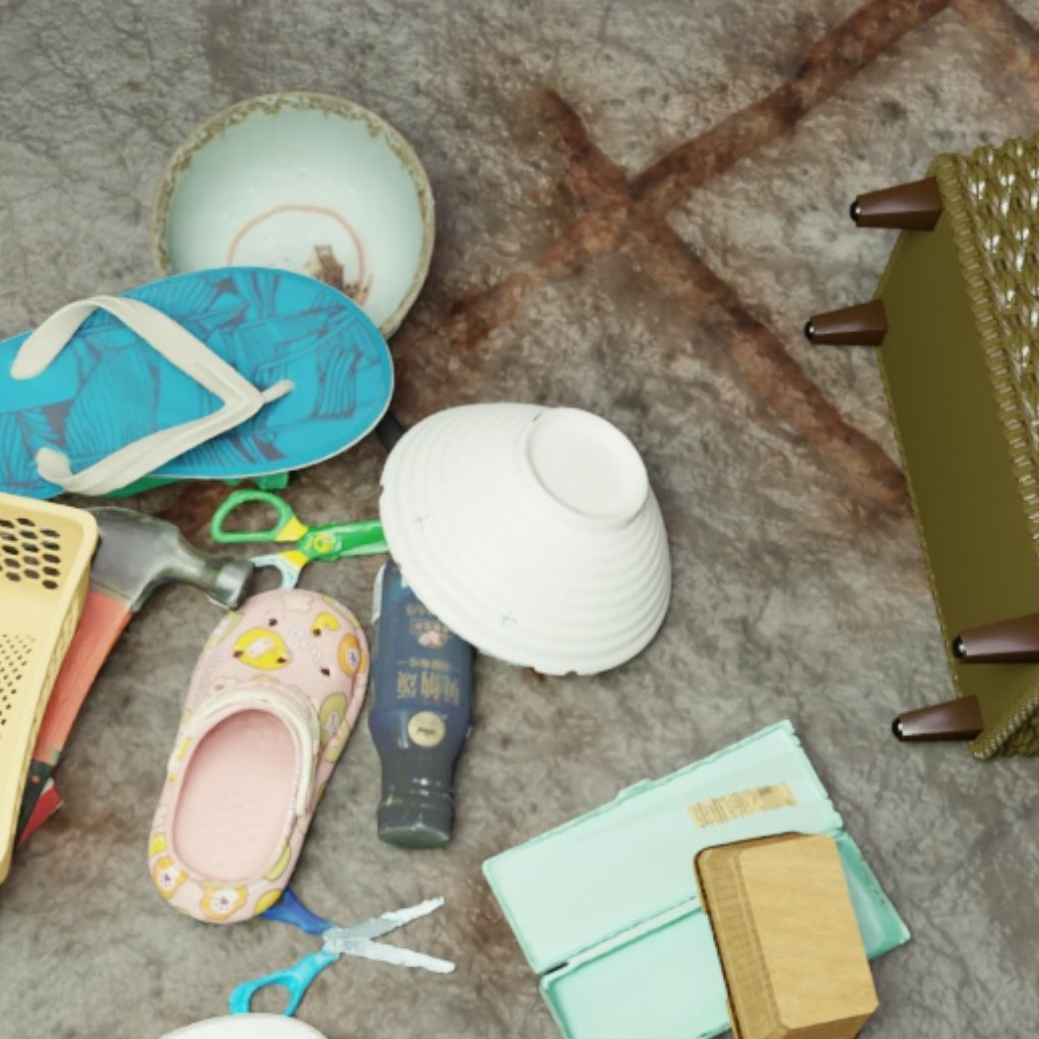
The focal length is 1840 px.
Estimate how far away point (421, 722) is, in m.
0.966
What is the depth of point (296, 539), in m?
1.034
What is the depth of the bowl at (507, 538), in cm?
99.0
